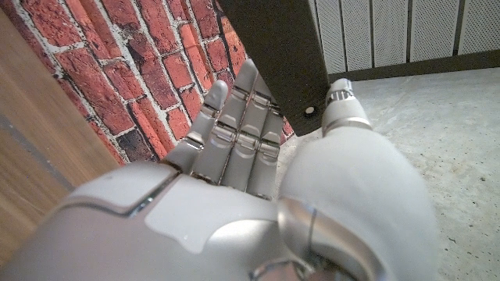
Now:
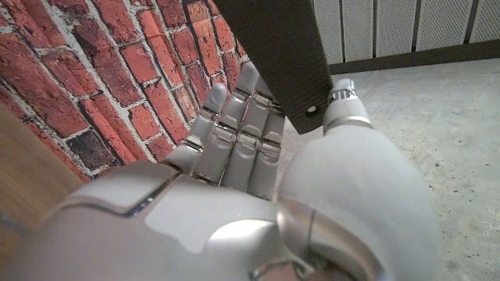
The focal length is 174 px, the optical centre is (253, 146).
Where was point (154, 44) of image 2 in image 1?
[190, 54]
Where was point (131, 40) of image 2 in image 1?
[172, 51]
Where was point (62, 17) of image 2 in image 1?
[120, 33]
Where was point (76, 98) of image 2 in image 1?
[126, 101]
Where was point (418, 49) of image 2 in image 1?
[461, 52]
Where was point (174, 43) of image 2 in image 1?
[208, 52]
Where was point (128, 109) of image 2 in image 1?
[166, 112]
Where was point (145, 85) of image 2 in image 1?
[181, 90]
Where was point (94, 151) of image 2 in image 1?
[137, 148]
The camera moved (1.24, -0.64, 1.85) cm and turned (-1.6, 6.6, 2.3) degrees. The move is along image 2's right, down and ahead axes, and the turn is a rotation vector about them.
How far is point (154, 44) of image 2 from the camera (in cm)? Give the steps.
Same point in image 1: (190, 54)
Lens distortion: small, but non-square pixels can throw off triangulation
Depth by eye: about 48.1 cm
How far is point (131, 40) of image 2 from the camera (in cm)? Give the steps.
Same point in image 1: (172, 51)
Lens distortion: small, but non-square pixels can throw off triangulation
Depth by eye: about 44.7 cm
